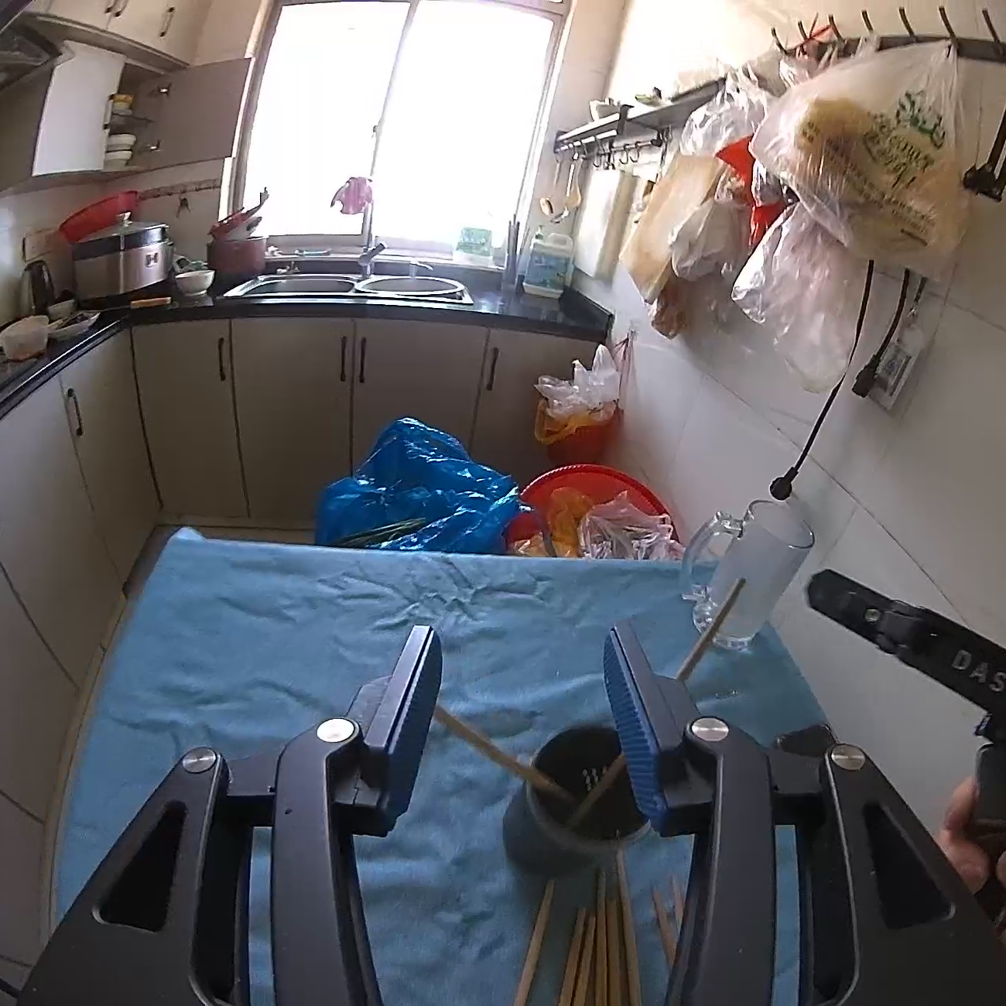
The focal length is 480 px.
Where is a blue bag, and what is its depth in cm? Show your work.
Position in the image: (418, 473)
Edge pixels: (340, 480), (517, 491)
Apparent size = √((517 - 340)² + (491 - 480)²) = 177 px
Actual size ≈ 29.6 cm
Depth = focal length · actual size / apparent size = 480 · 29.6 / 177 = 80.3 cm
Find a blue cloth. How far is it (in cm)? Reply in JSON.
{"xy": [246, 644], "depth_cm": 36.2}
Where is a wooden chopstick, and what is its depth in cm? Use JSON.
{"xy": [547, 899], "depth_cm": 24.8}
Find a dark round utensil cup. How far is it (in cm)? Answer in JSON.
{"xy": [538, 843], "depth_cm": 23.7}
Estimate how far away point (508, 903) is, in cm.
24.2
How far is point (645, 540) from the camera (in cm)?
87.8
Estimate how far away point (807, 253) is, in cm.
48.9
